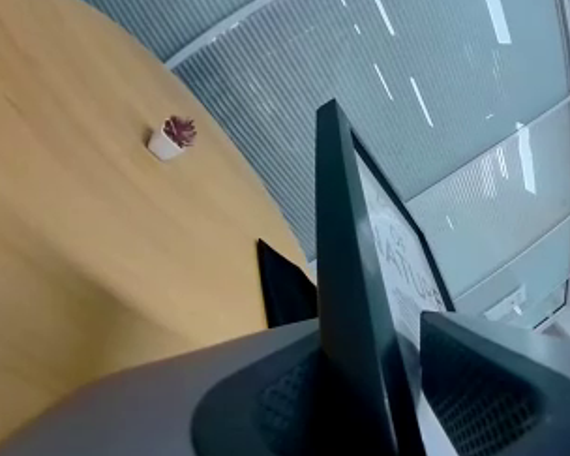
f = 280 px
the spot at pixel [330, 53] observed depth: 38.3 inches
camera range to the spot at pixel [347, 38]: 36.8 inches
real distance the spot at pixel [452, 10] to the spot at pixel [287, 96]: 31.7 inches
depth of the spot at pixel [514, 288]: 78.5 inches
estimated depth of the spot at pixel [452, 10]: 32.4 inches
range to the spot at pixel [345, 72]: 39.9 inches
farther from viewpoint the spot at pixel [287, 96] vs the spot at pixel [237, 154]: the spot at pixel [287, 96]
